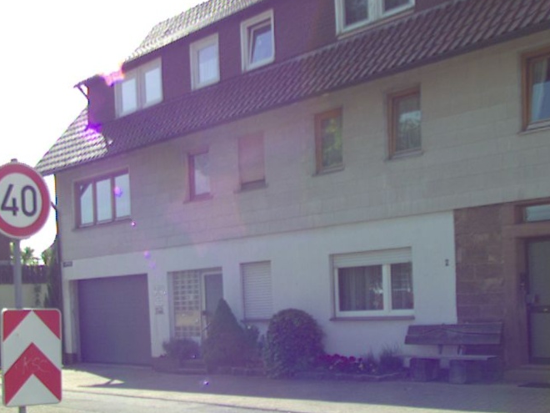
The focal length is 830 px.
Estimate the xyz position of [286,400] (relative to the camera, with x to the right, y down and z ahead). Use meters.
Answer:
(0.18, 3.12, 13.73)

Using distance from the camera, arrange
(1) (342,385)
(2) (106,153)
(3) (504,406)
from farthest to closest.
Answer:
(2) (106,153)
(1) (342,385)
(3) (504,406)

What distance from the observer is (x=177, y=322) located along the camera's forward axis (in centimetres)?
2031

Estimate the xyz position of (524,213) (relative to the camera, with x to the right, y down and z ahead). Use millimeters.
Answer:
(4061, 151, 14447)

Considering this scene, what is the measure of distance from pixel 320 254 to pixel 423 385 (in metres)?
3.74

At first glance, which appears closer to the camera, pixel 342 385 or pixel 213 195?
pixel 342 385

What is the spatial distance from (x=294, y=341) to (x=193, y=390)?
220 cm

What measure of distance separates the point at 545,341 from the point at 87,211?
47.6ft

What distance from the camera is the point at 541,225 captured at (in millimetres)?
13975

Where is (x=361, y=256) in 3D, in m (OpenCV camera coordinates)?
(1.63, 0.97, 16.54)

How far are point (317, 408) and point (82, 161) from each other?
491 inches

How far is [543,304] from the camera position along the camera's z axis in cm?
1407

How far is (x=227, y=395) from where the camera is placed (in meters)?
14.9

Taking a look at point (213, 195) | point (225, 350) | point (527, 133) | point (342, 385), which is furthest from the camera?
point (213, 195)

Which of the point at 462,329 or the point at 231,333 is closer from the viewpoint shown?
the point at 462,329

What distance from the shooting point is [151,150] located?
20.6 m

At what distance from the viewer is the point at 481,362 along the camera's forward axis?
45.0 feet

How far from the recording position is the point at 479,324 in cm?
1456

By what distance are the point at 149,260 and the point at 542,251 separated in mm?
10323

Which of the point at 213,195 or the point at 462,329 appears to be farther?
the point at 213,195

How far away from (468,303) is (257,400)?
3.97 m

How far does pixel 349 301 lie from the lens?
1726cm

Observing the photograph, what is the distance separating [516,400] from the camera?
39.7 feet
